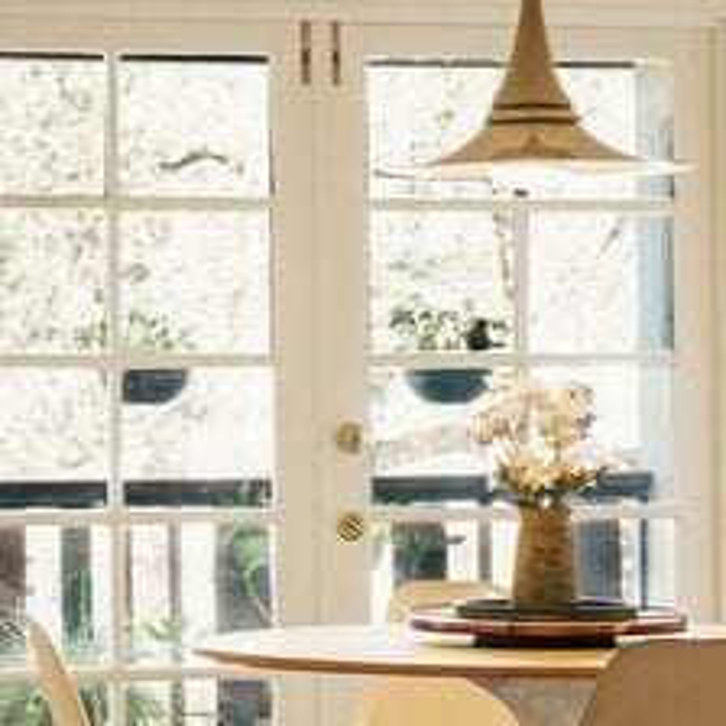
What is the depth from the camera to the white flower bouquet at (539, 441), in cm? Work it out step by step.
Edges: (534, 375), (534, 506)
True size across the line of sight ≈ 21.4 cm
Size in the image = 506 - 375 = 131 px
Focal length ≈ 3150 px
Depth = focal length · true size / size in the image = 3150 · 21.4 / 131 = 514.6 cm
